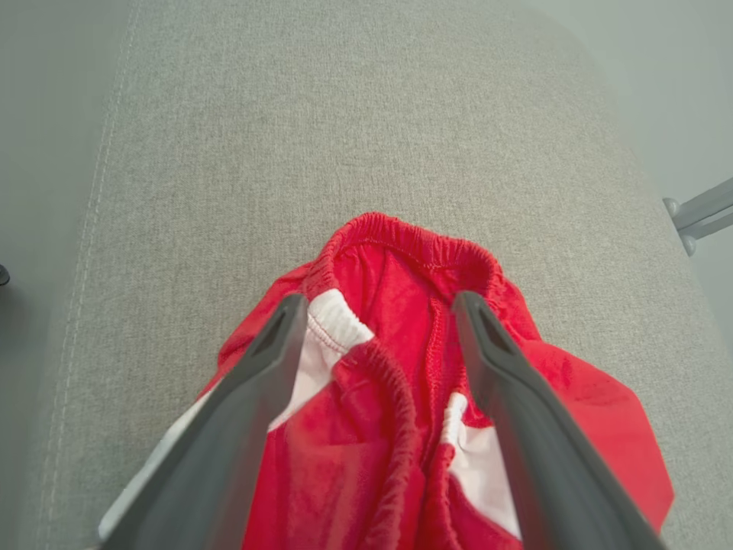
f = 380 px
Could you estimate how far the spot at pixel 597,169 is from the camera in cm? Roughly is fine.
30 centimeters
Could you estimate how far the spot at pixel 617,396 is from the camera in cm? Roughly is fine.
16 centimeters
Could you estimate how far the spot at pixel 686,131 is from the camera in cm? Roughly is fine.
57 centimeters
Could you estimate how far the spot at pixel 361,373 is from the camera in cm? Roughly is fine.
14 centimeters
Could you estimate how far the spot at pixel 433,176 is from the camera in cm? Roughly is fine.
23 centimeters
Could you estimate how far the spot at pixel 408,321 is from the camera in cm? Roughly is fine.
17 centimeters
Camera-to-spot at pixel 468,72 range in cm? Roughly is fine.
29 centimeters
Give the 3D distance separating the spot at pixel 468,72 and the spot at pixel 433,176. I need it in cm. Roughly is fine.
12 centimeters
